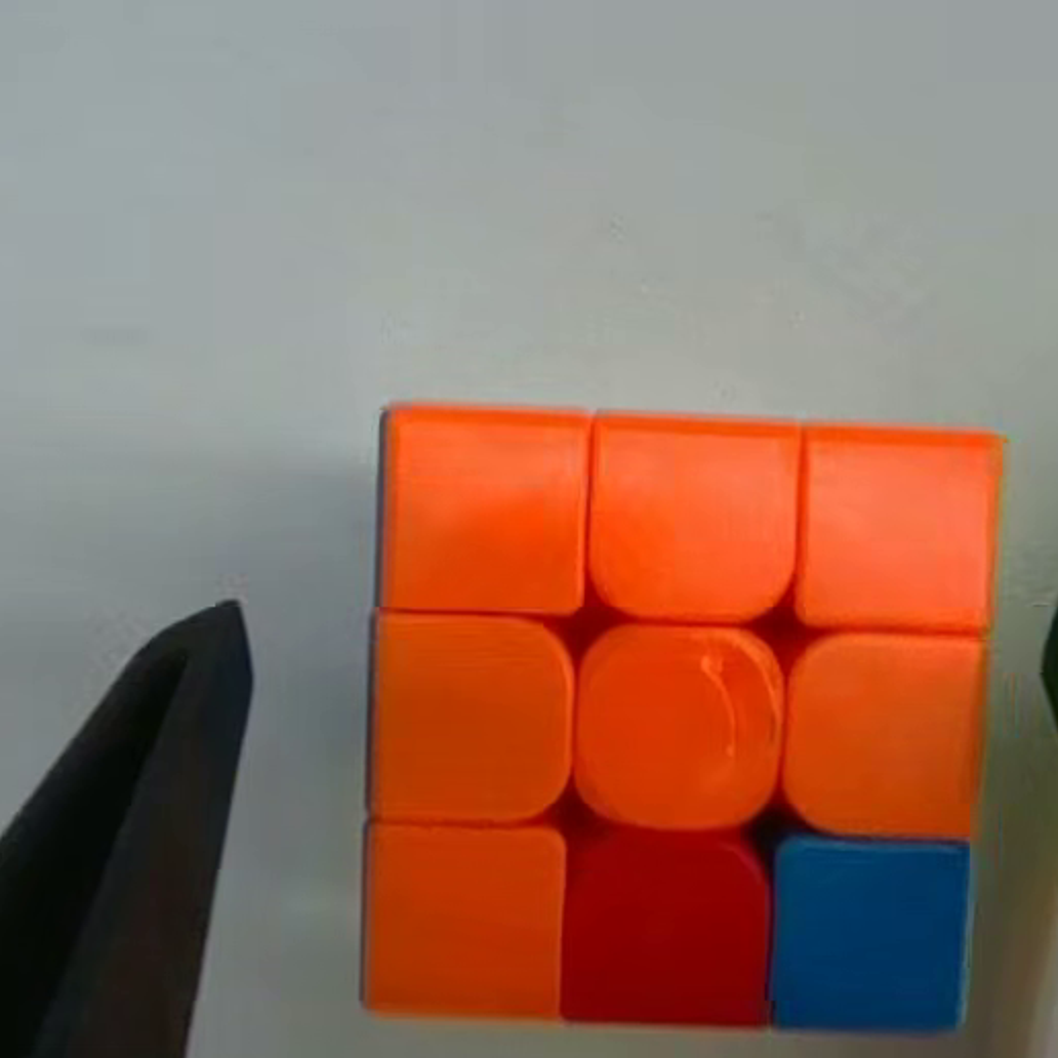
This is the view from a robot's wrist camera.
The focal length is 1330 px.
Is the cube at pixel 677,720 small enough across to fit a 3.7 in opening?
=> Yes
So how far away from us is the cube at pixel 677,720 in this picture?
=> That's 4.8 in.
